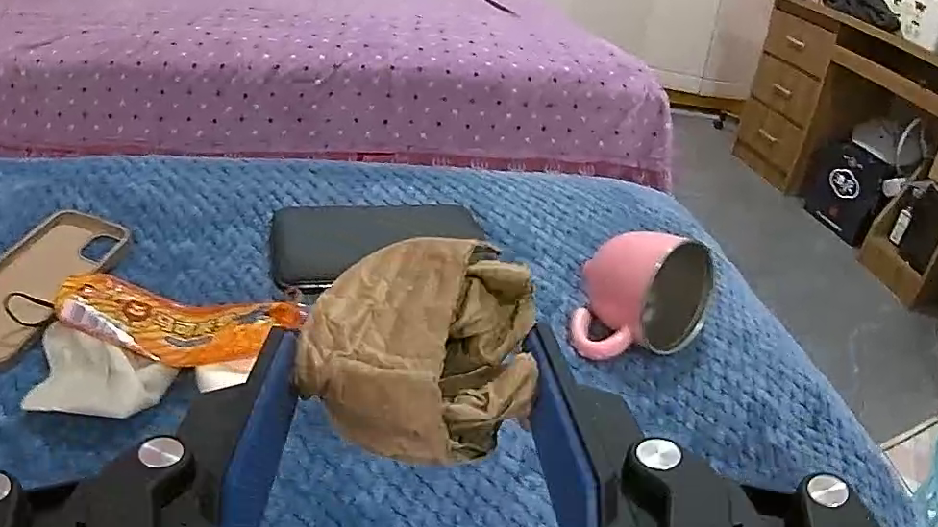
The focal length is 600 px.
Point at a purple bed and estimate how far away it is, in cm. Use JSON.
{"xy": [214, 57], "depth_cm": 97.4}
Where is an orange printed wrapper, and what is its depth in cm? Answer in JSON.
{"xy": [162, 320], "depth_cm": 32.9}
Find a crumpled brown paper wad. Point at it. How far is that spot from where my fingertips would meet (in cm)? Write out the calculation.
Where the fingertips would meet: pixel (405, 352), depth ≈ 13.1 cm
Crumpled brown paper wad: pixel (423, 347), depth ≈ 10.7 cm
Ahead = object depth - fingertip depth = 10.7 - 13.1 = -2.4 cm
Right of the fingertips ≈ 0.3 cm
Down from the fingertips ≈ -0.7 cm
Distance = sqrt(ahead^2 + right^2 + down^2) = sqrt((-2.4)^2 + 0.3^2 + (-0.7)^2) = 2.5 cm
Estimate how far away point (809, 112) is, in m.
1.81
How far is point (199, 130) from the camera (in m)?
1.00
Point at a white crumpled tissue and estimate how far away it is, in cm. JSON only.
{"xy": [95, 382], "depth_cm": 27.0}
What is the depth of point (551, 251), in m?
0.46
